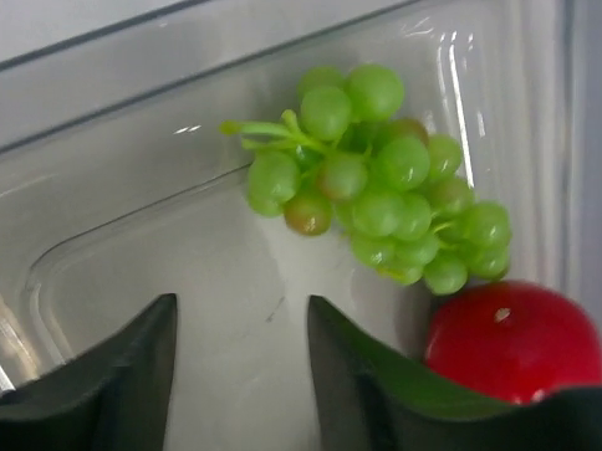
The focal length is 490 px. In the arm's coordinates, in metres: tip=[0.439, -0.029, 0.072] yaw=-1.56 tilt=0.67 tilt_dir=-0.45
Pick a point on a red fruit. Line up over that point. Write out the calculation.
Red fruit: at (515, 341)
Where the gripper would land: (194, 252)
Error right in the picture ≈ 0.126 m
Error up in the picture ≈ -0.038 m
Picture right, in the arm's axes = (cos(yaw), sin(yaw)) = (cos(-1.56), sin(-1.56)) = (0.011, -1.000)
Picture up, in the arm's axes = (-sin(yaw), cos(yaw)) = (1.000, 0.011)
Move = error right × picture right + error up × picture up = 0.126 × (0.011, -1.000) + (-0.038) × (1.000, 0.011) = (-0.037, -0.126) m
Target = tip + move = (0.439, -0.029) + (-0.037, -0.126) = (0.402, -0.155) m
Length of the move = √((-0.037)² + (-0.126)²) = 0.131 m
Lined up already (within 0.02 m)? 0.131 ≥ 0.02, so no
